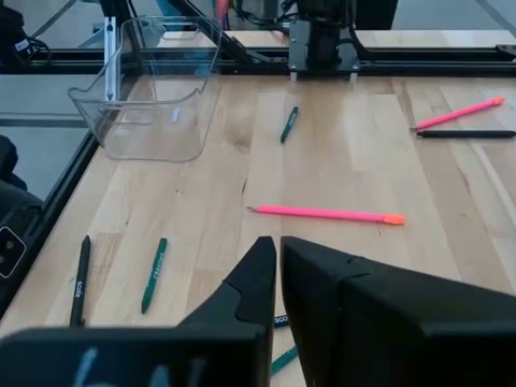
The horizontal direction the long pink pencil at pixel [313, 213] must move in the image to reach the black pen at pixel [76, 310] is left.
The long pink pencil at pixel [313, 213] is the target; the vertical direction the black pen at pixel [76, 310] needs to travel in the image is up.
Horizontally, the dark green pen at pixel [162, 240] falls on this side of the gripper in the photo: left
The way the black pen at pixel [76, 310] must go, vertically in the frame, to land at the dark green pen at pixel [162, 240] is up.
